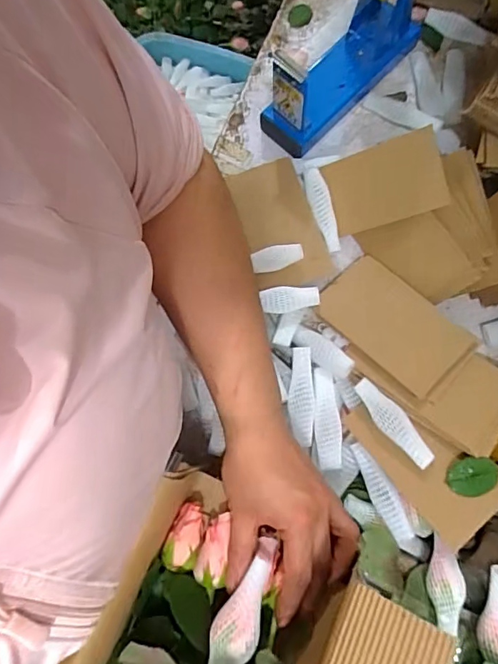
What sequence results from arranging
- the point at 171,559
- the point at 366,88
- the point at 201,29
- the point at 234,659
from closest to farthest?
the point at 234,659
the point at 171,559
the point at 366,88
the point at 201,29

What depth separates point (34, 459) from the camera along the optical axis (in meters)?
0.182

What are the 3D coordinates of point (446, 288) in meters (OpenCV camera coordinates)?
(0.196, -0.043, 0.467)

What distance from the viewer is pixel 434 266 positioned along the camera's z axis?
46.6 cm

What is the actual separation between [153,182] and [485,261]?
1.075 ft

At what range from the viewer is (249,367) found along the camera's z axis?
1.154 feet

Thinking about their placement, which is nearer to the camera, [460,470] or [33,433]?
[33,433]

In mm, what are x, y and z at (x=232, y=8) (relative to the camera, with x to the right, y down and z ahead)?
(-60, -1188, 1713)

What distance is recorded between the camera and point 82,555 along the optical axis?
213mm

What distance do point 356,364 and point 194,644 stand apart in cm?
25.9

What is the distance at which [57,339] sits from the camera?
0.576 feet

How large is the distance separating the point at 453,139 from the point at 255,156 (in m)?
0.234

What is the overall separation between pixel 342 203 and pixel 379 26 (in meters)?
0.211

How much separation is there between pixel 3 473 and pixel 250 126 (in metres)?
0.493

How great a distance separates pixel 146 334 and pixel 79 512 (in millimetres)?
79

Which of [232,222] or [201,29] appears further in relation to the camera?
[201,29]

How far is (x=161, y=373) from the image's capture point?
0.815 feet

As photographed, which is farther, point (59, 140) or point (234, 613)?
point (234, 613)

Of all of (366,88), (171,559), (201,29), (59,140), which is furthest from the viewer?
(201,29)

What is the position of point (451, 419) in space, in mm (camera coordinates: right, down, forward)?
(183, 79, 433)

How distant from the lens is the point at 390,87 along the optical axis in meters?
0.560

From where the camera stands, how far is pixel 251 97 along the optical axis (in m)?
0.576

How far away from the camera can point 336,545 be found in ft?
1.201
